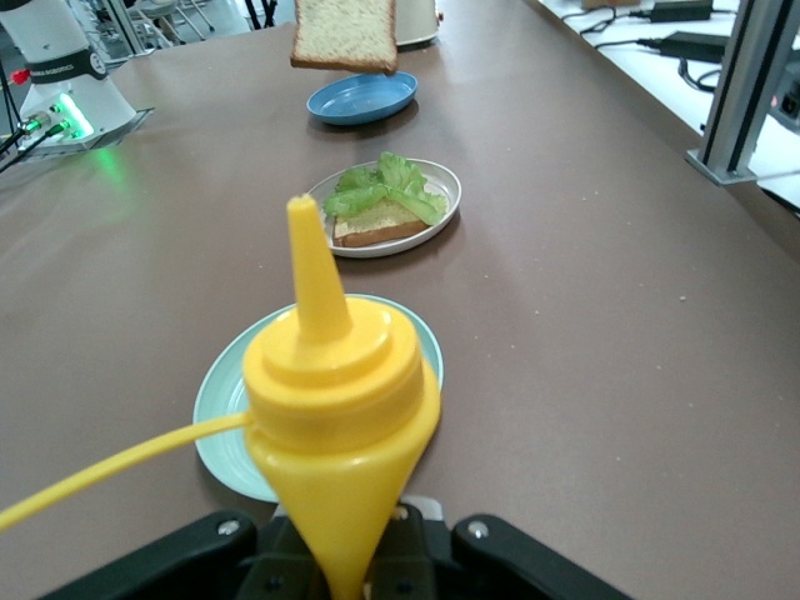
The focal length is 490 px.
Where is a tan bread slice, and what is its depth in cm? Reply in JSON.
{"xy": [384, 221], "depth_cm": 54.2}
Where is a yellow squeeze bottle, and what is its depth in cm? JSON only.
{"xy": [343, 388], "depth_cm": 9.3}
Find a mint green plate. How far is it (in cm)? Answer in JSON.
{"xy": [220, 396], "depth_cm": 39.6}
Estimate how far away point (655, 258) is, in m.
0.462
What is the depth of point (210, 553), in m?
0.102
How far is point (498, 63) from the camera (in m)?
0.940
